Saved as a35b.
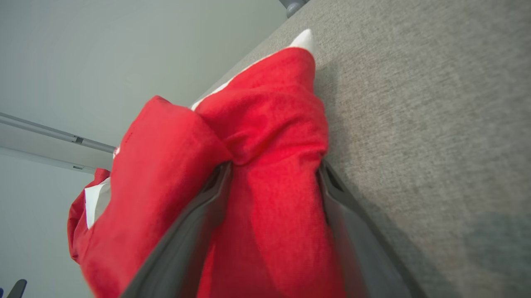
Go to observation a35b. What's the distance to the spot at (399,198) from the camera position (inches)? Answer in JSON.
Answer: {"result_in": 3.0}
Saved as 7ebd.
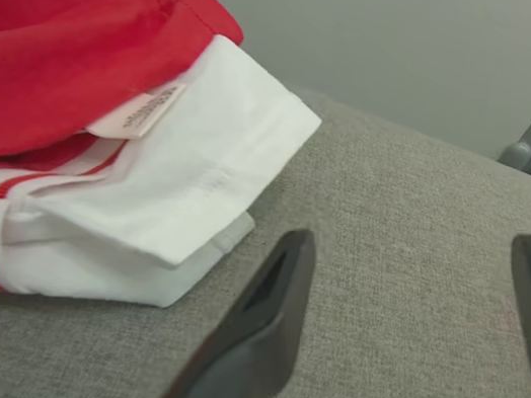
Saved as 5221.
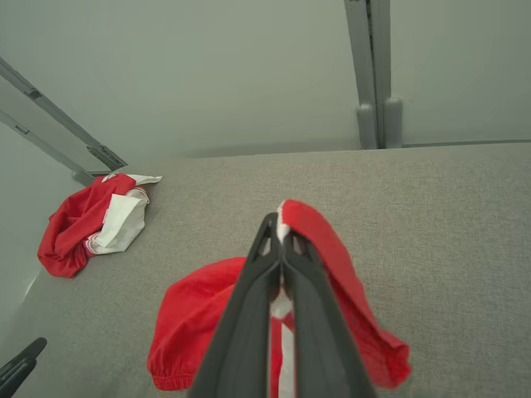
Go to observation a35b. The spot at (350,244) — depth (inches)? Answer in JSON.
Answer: {"result_in": 2.6}
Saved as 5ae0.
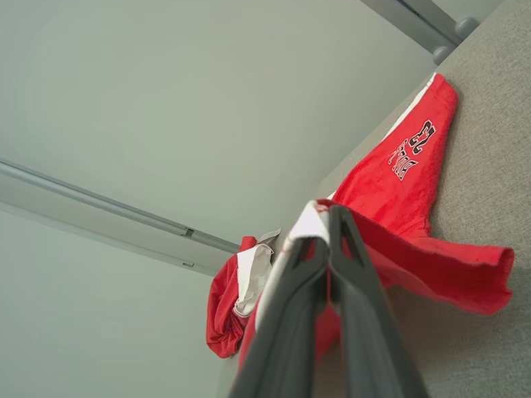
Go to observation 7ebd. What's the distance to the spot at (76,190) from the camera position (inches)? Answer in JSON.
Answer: {"result_in": 6.1}
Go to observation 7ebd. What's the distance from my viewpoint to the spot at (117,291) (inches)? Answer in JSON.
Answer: {"result_in": 6.4}
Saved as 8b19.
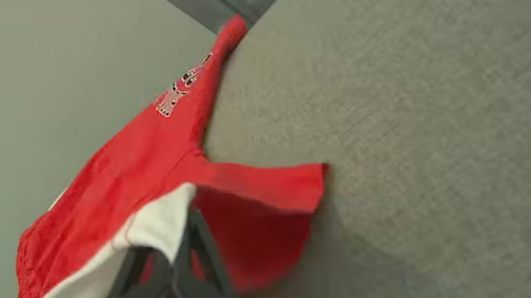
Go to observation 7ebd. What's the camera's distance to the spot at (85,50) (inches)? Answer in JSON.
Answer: {"result_in": 7.4}
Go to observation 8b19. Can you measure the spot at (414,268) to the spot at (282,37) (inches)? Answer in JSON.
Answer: {"result_in": 6.7}
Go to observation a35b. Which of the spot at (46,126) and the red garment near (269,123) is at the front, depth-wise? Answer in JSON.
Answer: {"result": "red garment near (269,123)"}
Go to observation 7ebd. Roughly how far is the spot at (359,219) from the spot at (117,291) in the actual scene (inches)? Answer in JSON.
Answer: {"result_in": 4.2}
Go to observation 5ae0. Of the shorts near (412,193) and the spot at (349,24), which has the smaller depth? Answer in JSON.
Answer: {"result": "shorts near (412,193)"}
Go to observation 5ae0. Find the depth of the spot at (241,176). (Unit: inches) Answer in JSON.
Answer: {"result_in": 35.6}
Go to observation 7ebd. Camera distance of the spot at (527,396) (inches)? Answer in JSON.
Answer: {"result_in": 6.8}
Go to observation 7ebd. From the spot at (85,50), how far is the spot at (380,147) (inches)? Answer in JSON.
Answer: {"result_in": 6.0}
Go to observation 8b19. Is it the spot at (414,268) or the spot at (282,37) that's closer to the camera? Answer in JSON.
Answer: {"result": "spot at (414,268)"}
